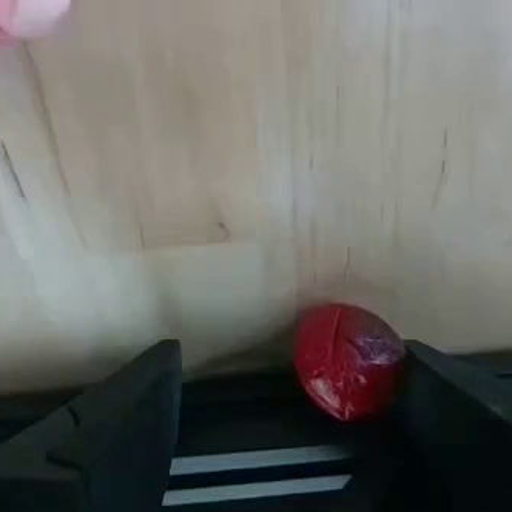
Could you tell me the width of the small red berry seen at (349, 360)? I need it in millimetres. 21 millimetres
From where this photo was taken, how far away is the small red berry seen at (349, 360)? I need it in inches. 3.8 inches
